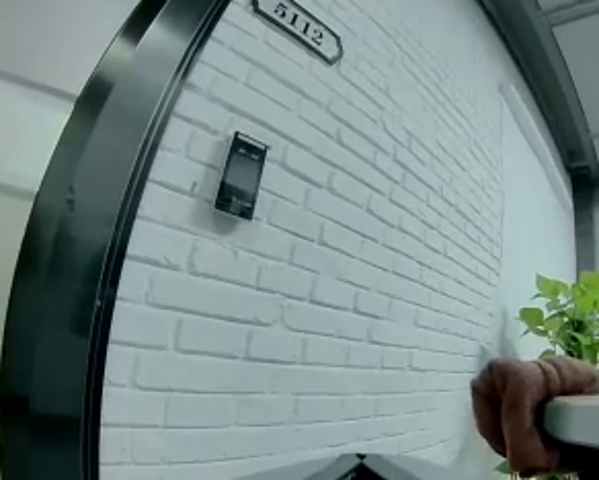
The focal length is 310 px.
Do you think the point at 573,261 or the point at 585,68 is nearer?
the point at 585,68

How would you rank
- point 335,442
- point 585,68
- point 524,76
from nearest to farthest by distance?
point 335,442 → point 585,68 → point 524,76

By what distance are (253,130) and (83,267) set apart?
1.295ft

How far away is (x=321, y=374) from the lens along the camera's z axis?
0.63m

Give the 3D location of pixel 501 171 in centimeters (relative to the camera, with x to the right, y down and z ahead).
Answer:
(101.3, -39.9, 140.3)

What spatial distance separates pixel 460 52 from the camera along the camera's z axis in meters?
1.32

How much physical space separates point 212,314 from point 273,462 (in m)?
0.33

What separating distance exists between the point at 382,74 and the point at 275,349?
2.763ft

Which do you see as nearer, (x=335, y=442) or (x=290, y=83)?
(x=335, y=442)

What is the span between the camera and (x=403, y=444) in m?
0.73

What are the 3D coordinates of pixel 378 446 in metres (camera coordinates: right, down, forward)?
(0.195, 0.544, 0.681)

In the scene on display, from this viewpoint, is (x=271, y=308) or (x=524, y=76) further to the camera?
(x=524, y=76)

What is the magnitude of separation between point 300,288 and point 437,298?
527 millimetres

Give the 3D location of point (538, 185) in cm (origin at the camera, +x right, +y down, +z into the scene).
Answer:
(171.3, -48.4, 189.2)

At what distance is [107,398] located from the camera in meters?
0.41

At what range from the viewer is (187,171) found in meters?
0.55

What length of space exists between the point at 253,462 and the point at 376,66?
1077mm

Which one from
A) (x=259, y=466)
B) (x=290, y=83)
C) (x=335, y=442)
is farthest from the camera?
(x=290, y=83)

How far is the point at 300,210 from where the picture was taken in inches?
26.19

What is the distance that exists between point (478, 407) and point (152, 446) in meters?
0.50

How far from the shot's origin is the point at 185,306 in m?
0.51

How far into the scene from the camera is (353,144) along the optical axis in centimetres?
78.7

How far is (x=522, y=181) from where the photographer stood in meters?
1.62
